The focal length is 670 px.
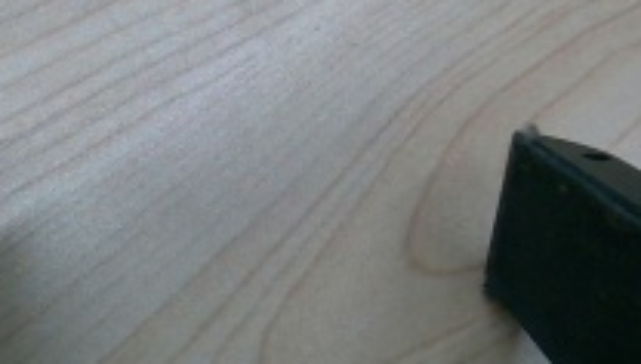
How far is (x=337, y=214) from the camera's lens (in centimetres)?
11.3

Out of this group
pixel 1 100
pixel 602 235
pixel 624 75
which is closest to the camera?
pixel 602 235

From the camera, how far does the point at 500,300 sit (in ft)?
0.37

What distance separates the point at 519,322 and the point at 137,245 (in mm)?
62

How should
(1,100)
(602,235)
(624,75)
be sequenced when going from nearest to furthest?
(602,235) < (1,100) < (624,75)

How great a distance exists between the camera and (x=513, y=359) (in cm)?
11.1

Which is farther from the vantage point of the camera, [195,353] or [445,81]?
[445,81]

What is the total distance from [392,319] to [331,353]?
1.1cm

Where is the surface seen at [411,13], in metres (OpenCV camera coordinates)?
(0.016, -0.031, 0.129)

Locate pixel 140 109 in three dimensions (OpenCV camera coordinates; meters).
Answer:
(-0.031, -0.013, 0.112)

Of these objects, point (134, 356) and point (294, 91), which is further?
point (294, 91)

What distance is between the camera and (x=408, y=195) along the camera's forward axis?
4.59 inches

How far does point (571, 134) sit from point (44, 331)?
0.10 m

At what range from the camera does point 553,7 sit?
13.6cm

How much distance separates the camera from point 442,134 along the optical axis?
121 millimetres

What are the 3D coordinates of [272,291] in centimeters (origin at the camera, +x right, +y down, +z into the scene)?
(-0.8, 1.7, 10.6)

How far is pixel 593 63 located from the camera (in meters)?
0.13

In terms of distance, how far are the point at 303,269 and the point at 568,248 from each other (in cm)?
3.8

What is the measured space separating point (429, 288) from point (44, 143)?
68 millimetres

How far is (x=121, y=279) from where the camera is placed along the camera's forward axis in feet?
0.33

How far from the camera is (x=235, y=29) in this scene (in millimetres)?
122

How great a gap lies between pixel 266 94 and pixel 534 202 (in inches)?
1.84

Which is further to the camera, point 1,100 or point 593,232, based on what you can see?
point 1,100
